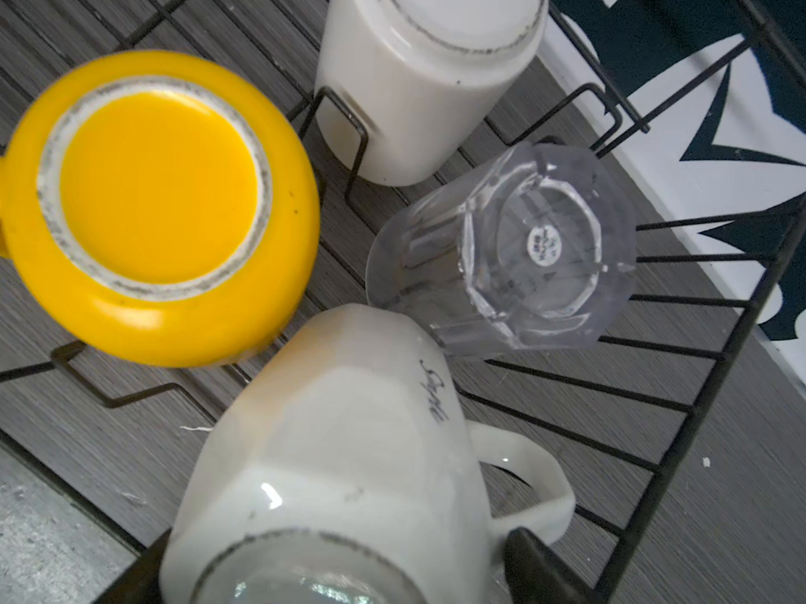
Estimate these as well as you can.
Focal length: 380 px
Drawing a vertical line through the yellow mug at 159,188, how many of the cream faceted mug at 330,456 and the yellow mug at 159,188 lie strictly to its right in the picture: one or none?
one

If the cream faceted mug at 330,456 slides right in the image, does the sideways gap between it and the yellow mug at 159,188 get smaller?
no

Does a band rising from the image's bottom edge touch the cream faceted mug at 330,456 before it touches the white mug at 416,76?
yes

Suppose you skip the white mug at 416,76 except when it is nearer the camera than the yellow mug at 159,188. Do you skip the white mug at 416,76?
yes

